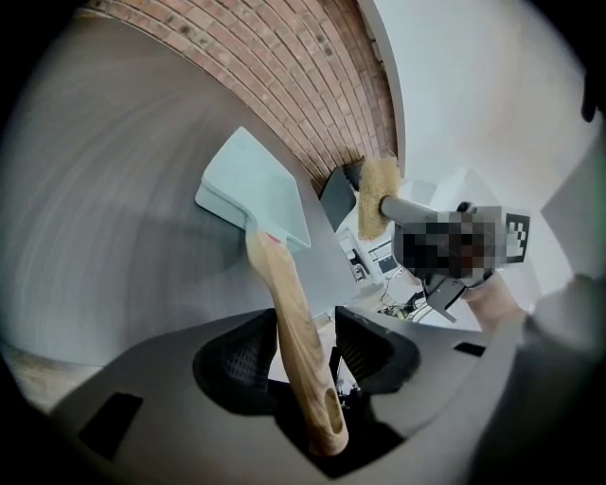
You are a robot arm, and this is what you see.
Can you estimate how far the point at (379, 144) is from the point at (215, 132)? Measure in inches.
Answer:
Estimated: 42.0 in.
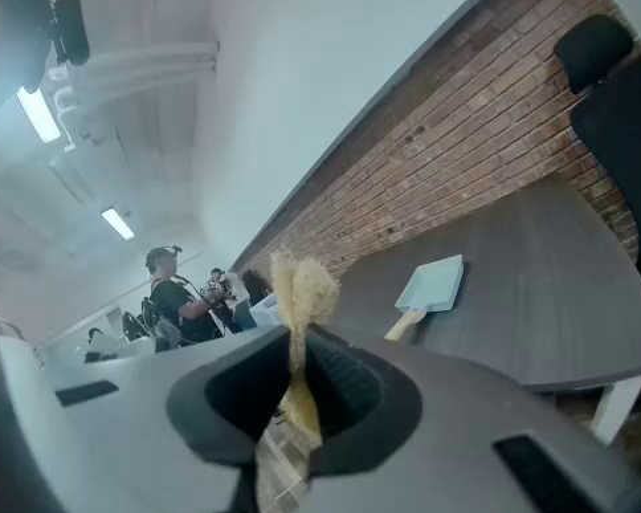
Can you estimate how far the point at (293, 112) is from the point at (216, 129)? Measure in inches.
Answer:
Estimated: 44.4 in.
